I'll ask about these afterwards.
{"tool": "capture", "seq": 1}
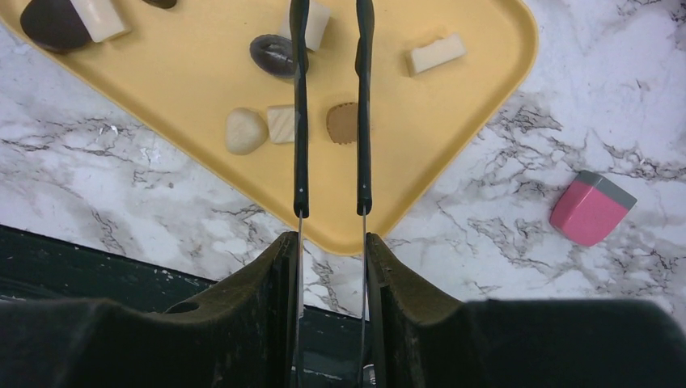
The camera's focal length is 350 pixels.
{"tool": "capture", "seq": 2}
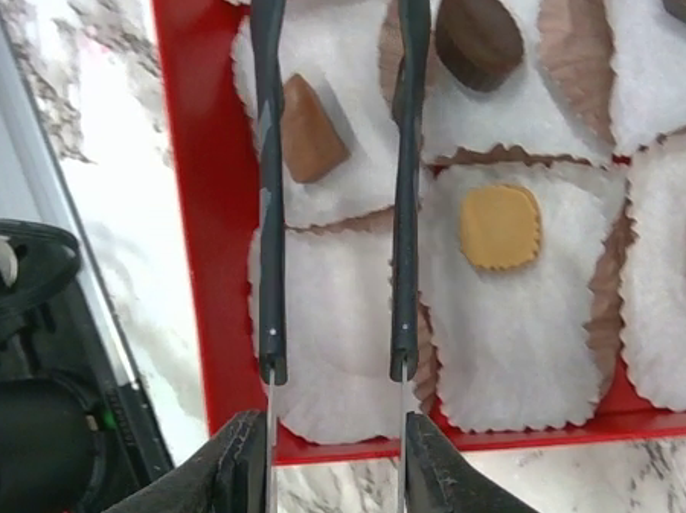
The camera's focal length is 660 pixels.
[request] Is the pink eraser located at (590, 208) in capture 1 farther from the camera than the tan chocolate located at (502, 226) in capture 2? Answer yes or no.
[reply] yes
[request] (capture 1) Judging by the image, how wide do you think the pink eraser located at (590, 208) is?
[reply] 1.9 inches
